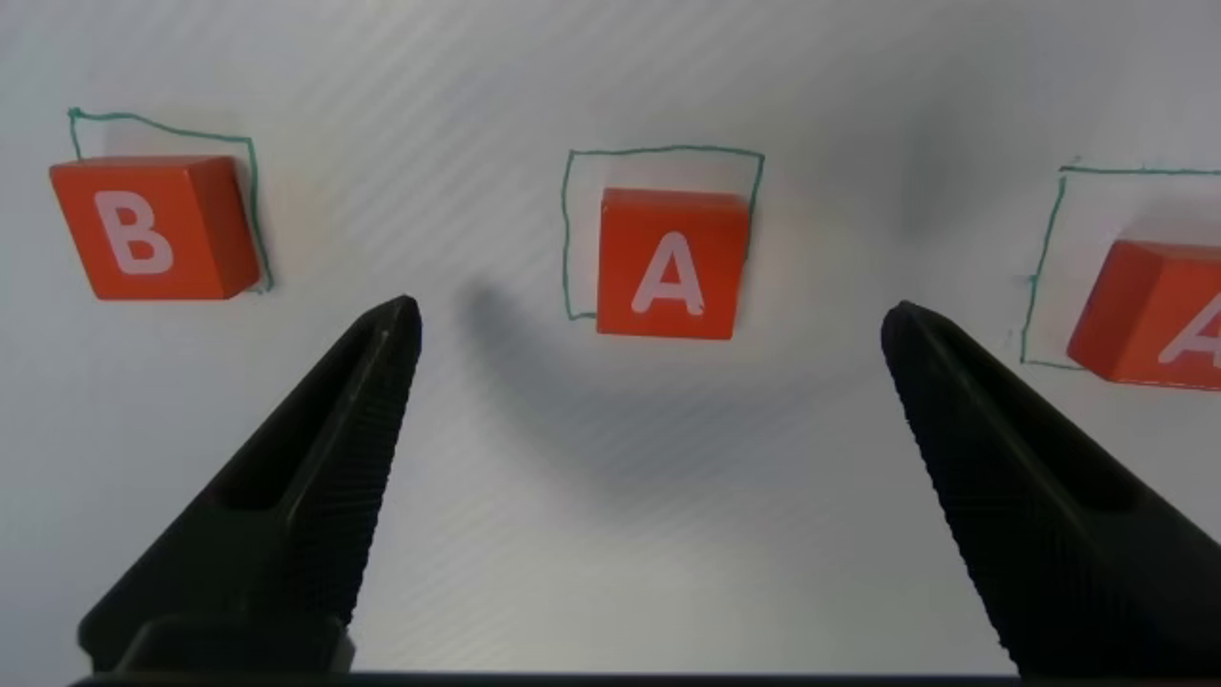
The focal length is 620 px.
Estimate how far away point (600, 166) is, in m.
0.135
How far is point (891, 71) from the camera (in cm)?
12.5
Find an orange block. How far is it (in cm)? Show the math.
Position in the image: (155, 216)
Edge pixels: (154, 157), (154, 298)
Size in the image = 298 − 157 = 141 px
Actual size ≈ 3.0 cm
Depth = focal length × actual size ÷ size in the image = 620 × 3.0 ÷ 141 = 13.2 cm
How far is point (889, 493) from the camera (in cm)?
16.8
